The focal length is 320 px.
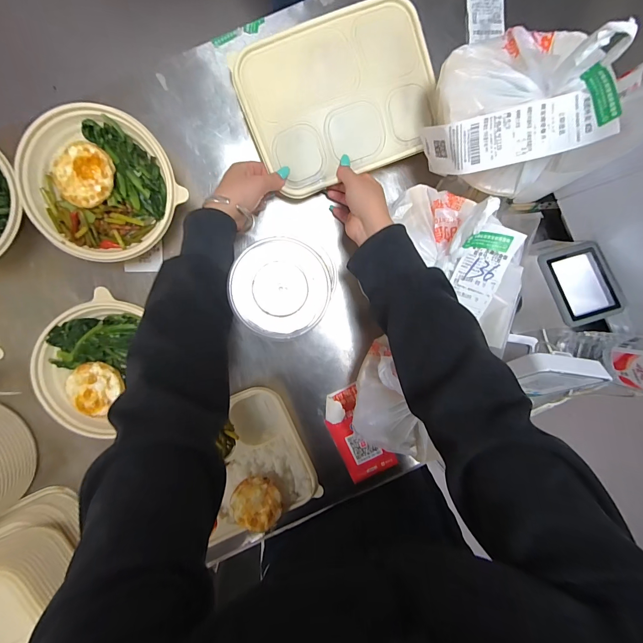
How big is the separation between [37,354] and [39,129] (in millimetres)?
268

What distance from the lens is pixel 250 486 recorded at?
1.499 ft

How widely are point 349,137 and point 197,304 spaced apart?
11.57 inches

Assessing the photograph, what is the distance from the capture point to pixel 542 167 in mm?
385

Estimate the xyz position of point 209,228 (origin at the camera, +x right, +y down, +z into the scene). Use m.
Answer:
(-0.128, -0.106, 0.371)

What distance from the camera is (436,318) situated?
1.021ft

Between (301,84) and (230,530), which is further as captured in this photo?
(230,530)

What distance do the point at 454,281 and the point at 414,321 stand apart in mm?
119

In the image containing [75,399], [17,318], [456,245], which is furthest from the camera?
[17,318]

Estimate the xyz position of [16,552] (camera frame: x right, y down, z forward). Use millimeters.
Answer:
(-379, 288, 405)

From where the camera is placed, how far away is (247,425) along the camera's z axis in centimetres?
48.4

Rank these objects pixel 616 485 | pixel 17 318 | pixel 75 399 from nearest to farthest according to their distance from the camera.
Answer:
pixel 75 399
pixel 17 318
pixel 616 485

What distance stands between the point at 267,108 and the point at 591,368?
52.4 cm

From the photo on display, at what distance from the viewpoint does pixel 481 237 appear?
0.371m

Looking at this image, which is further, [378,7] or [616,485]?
[616,485]

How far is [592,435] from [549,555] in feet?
6.921

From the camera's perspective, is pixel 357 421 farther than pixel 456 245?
Yes

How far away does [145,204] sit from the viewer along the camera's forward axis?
409 mm

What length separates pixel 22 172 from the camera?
0.387 meters

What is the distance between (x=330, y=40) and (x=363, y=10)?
55mm

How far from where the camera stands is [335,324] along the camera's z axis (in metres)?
0.508

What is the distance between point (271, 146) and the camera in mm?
425

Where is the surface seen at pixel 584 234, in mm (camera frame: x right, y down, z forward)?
(361, -119, 445)
